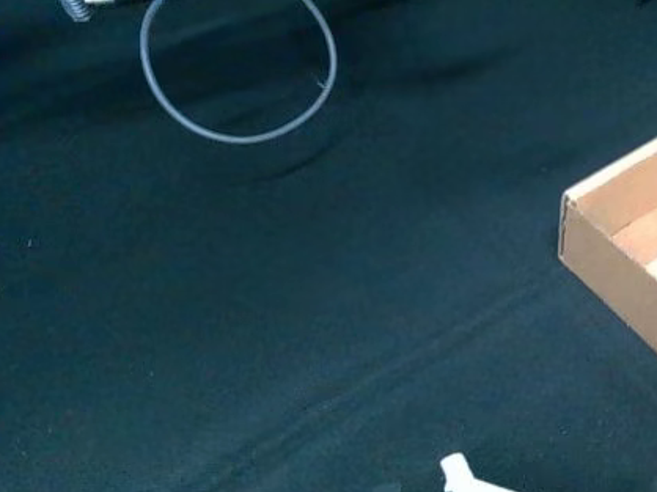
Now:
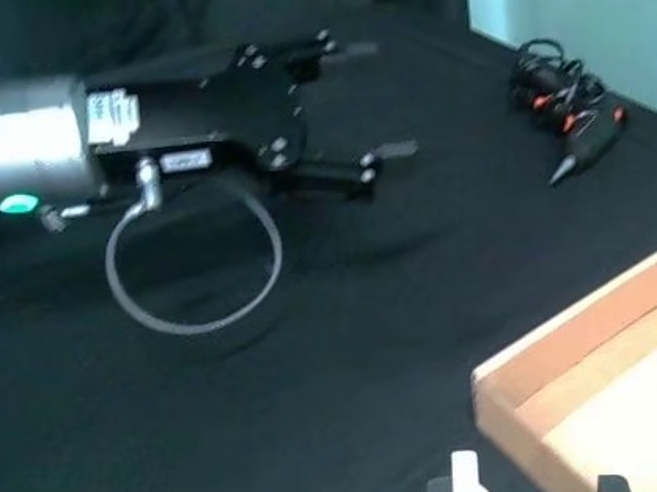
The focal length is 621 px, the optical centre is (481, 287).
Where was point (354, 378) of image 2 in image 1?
[421, 203]
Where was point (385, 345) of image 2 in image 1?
[454, 170]
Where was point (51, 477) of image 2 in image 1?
[102, 293]
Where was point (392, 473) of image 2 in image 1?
[467, 304]
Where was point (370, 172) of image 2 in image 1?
out of view
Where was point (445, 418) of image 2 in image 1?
[524, 249]
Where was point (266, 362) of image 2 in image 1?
[323, 183]
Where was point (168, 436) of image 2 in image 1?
[222, 256]
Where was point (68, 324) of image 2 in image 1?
[105, 137]
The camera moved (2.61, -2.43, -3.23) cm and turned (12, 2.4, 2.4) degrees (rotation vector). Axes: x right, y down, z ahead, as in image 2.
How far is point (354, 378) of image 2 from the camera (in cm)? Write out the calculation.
Match in image 1: (421, 203)
Lens distortion: small
Corrected for the turn = (421, 203) rotated by (-12, -2.4, -2.4) degrees = (394, 337)
Shift in y = 337 - 378 = -41 px
Pixels from centre = 337 - 287 = 50 px
Depth = (focal length * move down - pixels from centre * move ahead) / shift = (621 * (-2.43) - 50 * (-3.23)) / (-41) = (-1509.03 - (-161.5)) / (-41) = -1347.53 / (-41) = 32.9 cm
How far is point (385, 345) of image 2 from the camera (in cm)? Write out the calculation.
Match in image 1: (454, 170)
Lens distortion: small
Corrected for the turn = (454, 170) rotated by (-12, -2.4, -2.4) degrees = (426, 303)
Shift in y = 303 - 345 = -42 px
Pixels from centre = 303 - 287 = 16 px
Depth = (focal length * move down - pixels from centre * move ahead) / shift = (621 * (-2.43) - 16 * (-3.23)) / (-42) = (-1509.03 - (-51.68)) / (-42) = -1457.35 / (-42) = 34.7 cm
